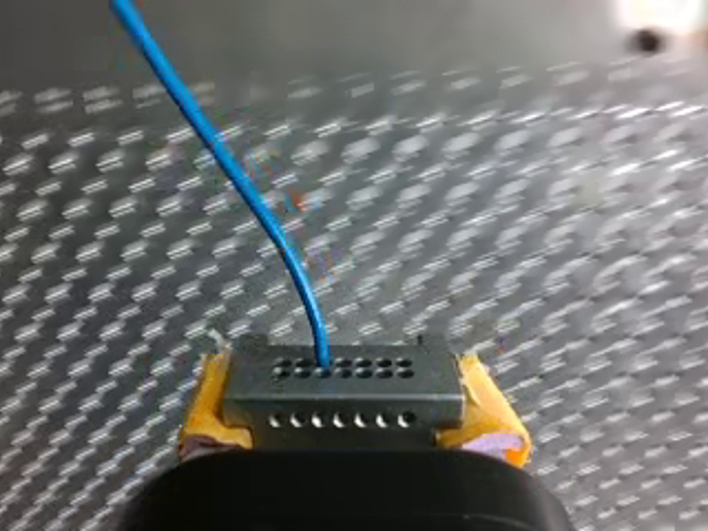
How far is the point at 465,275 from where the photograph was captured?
28.6 cm

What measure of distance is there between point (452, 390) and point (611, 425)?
225 millimetres

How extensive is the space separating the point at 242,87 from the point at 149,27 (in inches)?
1.56

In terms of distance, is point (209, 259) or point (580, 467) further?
point (580, 467)

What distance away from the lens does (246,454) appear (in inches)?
3.45

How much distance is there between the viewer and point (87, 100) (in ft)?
0.855

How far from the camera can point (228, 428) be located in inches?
4.78

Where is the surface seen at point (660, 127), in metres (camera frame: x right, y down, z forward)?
(0.116, -0.052, 0.259)

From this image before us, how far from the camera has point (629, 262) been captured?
281mm

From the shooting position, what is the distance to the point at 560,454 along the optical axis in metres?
0.323

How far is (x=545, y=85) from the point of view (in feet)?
0.832

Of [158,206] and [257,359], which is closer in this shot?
[257,359]

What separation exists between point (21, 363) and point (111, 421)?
0.166ft

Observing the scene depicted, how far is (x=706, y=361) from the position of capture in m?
0.300

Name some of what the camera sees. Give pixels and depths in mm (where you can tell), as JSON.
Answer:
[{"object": "blue cable", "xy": [240, 180]}, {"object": "perforated table", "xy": [578, 275], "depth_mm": 285}, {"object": "metal connector", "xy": [344, 383], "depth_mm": 124}]

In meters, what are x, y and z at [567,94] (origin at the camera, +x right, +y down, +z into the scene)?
(0.080, -0.064, 0.255)
